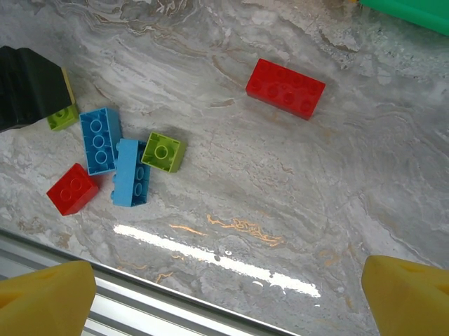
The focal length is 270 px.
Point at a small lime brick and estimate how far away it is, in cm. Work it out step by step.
Pixel: (163, 152)
Opposite edges: (145, 146), (182, 159)
Apparent size = √((182 − 145)² + (159 − 146)²) = 39 px
Actual size ≈ 3.7 cm
Distance from the camera = focal length × actual size ÷ apparent size = 270 × 3.7 ÷ 39 = 25.6 cm
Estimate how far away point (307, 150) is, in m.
0.255
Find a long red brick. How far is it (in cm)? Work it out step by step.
Pixel: (285, 87)
Opposite edges: (251, 74), (318, 102)
Apparent size = √((318 − 251)² + (102 − 74)²) = 73 px
Actual size ≈ 6.4 cm
Distance from the camera = focal length × actual size ÷ apparent size = 270 × 6.4 ÷ 73 = 23.7 cm
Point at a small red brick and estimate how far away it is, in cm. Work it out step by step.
Pixel: (73, 188)
Opposite edges: (60, 179), (85, 204)
Apparent size = √((85 − 60)² + (204 − 179)²) = 35 px
Actual size ≈ 3.5 cm
Distance from the camera = focal length × actual size ÷ apparent size = 270 × 3.5 ÷ 35 = 27.0 cm
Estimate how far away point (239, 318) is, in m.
0.272
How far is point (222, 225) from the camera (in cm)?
27.0
